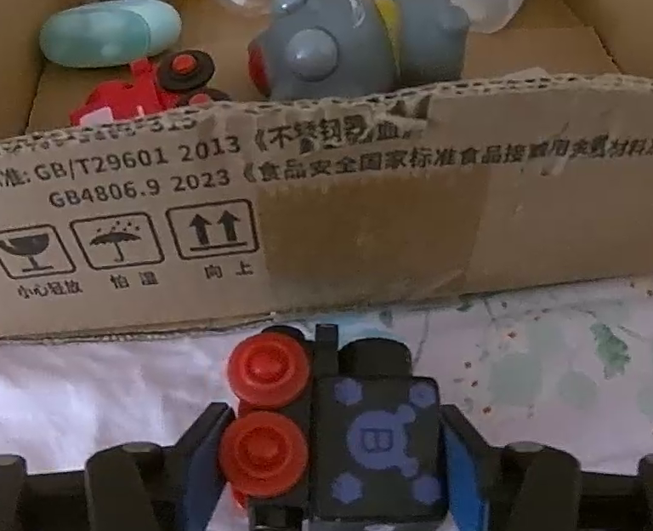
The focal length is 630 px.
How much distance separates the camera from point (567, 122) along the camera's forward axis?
0.133 m

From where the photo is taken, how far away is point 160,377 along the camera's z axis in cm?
17.3

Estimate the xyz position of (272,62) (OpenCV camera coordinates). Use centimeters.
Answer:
(-1.7, -6.5, 19.6)

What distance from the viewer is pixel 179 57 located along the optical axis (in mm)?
190

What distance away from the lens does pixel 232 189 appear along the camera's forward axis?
0.139 metres

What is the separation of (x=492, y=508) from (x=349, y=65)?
138 mm

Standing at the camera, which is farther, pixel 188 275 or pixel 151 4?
pixel 151 4

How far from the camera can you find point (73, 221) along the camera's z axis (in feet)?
0.459

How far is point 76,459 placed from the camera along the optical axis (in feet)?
0.514

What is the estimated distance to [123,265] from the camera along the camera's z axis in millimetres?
154

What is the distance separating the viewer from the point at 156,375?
0.568 ft

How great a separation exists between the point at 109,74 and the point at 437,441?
0.616 feet

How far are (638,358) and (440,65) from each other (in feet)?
0.371

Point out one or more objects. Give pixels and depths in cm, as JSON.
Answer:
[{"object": "mint oval case", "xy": [108, 32], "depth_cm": 21.4}, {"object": "red toy", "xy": [146, 88], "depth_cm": 18.7}, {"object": "open brown cardboard box", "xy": [342, 215], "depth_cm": 15.0}]

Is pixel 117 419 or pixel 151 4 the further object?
pixel 151 4

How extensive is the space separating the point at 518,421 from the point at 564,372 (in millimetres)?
22

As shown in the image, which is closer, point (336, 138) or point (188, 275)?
point (336, 138)

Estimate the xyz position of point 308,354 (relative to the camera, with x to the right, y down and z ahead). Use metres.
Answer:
(-0.004, 0.021, 0.146)
